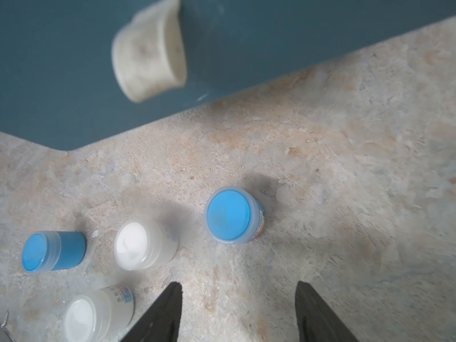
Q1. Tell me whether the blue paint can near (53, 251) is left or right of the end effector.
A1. My answer: left.

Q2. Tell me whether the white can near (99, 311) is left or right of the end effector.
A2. My answer: left.

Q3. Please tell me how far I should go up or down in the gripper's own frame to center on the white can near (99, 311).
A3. For the arm to point straight at the white can near (99, 311), its up/down shift in the gripper's frame is 5.4 cm down.

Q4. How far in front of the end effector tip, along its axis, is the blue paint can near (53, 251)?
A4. The blue paint can near (53, 251) is 6.1 cm ahead.

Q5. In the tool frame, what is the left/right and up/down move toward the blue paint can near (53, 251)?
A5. In gripper coordinates, pointing the fingers straight at the blue paint can near (53, 251) calls for a shift of 16.7 cm left and 4.2 cm down.

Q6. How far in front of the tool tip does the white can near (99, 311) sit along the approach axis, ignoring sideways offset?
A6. I'd say 2.0 cm.

